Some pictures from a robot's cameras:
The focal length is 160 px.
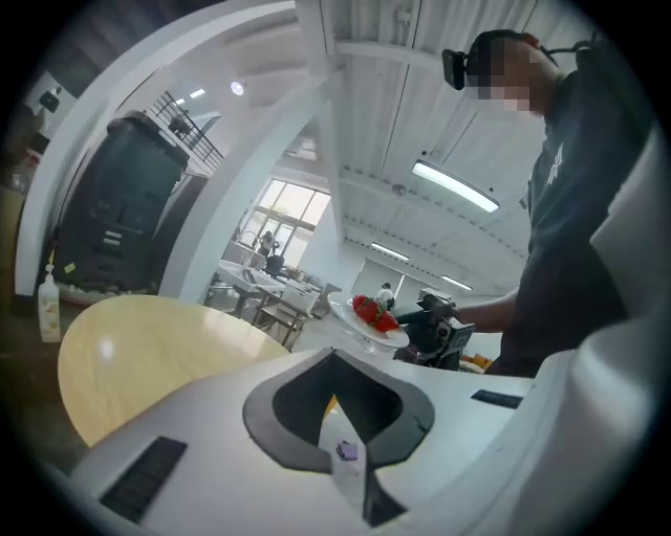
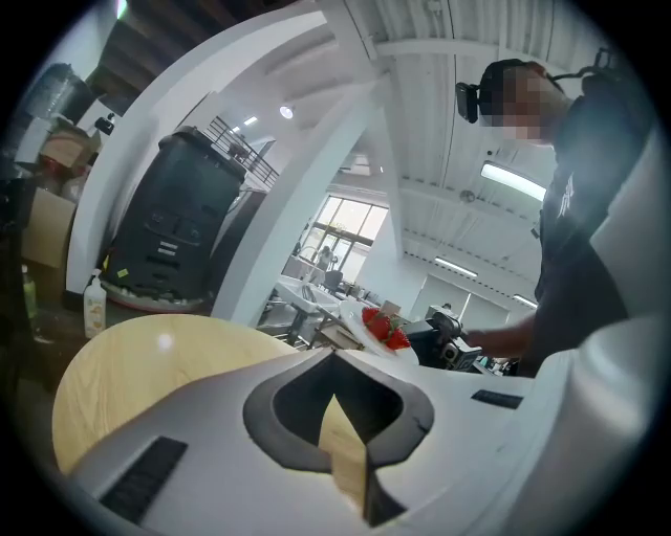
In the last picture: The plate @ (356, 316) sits 0.24 m from the camera.
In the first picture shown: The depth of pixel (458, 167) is 1.44 m.
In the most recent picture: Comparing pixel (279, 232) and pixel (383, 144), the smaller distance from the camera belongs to pixel (279, 232).
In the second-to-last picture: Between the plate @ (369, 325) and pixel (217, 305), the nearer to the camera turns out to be the plate @ (369, 325).
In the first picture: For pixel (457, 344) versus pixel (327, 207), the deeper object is pixel (327, 207).
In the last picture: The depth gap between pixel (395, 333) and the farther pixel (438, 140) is 1.09 m.
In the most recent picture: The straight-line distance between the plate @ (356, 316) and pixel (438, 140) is 2.14 m.
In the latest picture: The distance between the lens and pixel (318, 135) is 0.81 m.
